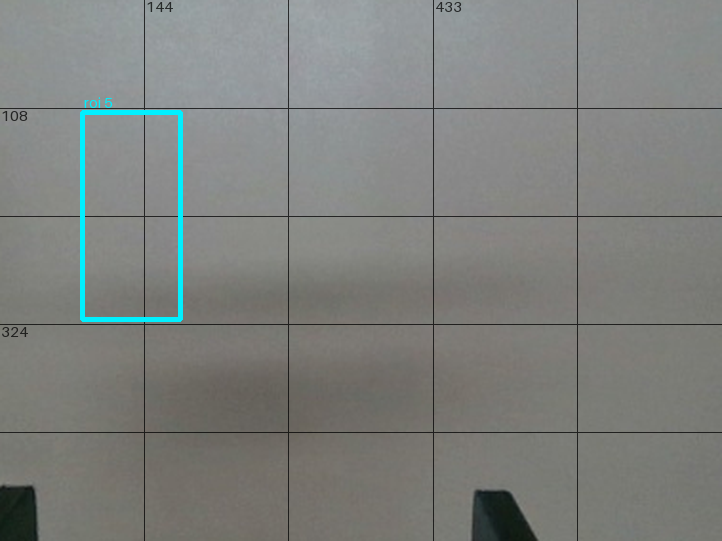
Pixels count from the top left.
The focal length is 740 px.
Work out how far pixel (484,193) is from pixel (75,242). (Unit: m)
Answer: Around 0.307 m.
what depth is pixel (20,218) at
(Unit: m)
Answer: I'd say 0.529 m.
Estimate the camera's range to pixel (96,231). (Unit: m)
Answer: Looks like 0.536 m.
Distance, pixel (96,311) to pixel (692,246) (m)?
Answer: 0.453 m
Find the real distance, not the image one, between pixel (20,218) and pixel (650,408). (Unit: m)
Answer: About 0.504 m apart.
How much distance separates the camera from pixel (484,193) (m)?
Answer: About 0.554 m from the camera.
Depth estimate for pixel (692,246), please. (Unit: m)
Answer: Roughly 0.575 m from the viewpoint.
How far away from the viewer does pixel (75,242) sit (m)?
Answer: It's roughly 0.536 m from the lens.
